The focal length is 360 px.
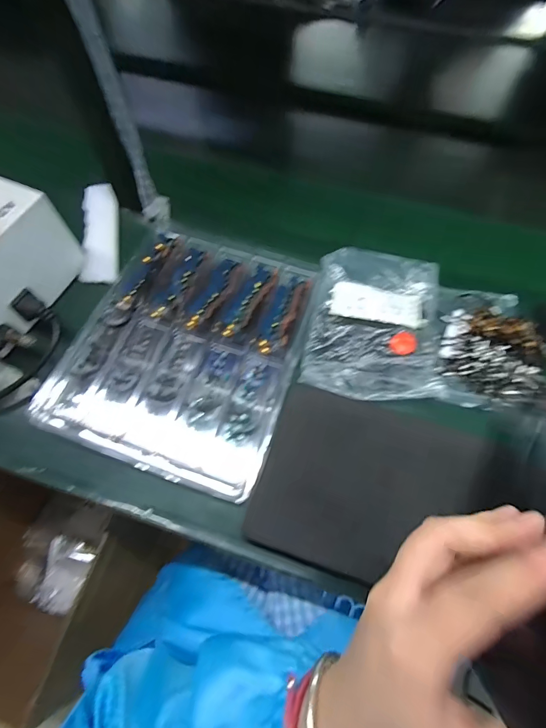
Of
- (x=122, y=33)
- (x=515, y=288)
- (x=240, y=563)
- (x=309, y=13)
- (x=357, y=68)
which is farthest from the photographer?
(x=122, y=33)

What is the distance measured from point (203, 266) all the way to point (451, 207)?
948 mm

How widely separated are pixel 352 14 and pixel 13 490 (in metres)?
1.359

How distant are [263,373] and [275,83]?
814 mm

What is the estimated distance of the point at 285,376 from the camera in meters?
0.371

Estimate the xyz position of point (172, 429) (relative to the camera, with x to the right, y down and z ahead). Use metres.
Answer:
(-0.096, 0.063, 0.343)

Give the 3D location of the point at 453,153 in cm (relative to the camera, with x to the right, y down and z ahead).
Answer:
(49.5, -57.8, 98.2)

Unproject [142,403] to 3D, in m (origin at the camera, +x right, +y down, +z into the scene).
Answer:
(-0.128, 0.039, 0.351)

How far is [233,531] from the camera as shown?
0.323 meters

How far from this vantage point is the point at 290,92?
2.830 feet

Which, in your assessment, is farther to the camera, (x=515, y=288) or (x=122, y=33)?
(x=122, y=33)

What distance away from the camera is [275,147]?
0.917 metres

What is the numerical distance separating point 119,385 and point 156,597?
319 millimetres

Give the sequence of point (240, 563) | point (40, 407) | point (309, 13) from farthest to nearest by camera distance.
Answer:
point (309, 13) → point (240, 563) → point (40, 407)

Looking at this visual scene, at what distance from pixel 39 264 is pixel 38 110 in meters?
1.168

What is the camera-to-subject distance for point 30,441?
0.391 meters

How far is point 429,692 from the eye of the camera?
129 millimetres

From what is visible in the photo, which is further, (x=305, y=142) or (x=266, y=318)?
(x=305, y=142)

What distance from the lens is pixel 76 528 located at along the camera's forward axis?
86.9cm

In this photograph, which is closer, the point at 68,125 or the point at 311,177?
the point at 311,177

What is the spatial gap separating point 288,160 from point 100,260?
67.9 cm

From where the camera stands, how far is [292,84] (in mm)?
854

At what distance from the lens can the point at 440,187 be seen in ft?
3.415
